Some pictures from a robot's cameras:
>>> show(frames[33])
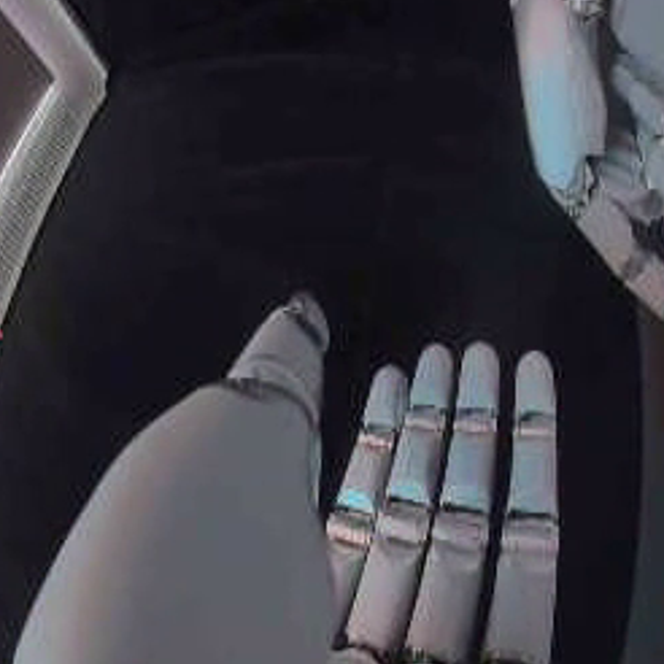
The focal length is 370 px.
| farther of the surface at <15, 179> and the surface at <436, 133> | The surface at <15, 179>. |
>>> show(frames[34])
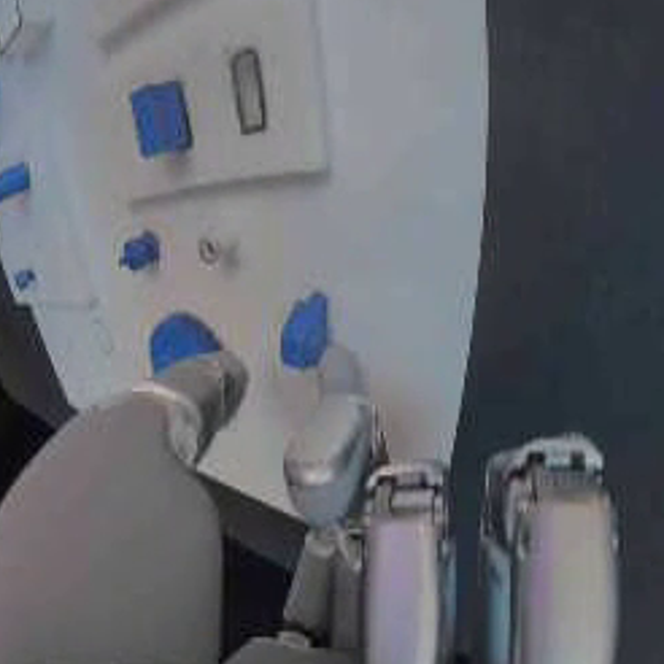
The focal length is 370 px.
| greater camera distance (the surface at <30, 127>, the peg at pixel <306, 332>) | The surface at <30, 127>. |
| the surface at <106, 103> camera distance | 15.2 cm. |
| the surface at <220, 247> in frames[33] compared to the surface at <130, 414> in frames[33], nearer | The surface at <130, 414> in frames[33]. |
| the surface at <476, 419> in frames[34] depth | 15.1 cm. |
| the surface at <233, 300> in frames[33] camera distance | 77.9 cm. |
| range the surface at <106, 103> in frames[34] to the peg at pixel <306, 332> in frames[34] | 13.7 cm. |
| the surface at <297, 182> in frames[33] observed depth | 90.5 cm. |
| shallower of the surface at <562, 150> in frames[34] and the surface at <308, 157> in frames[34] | The surface at <562, 150> in frames[34]. |
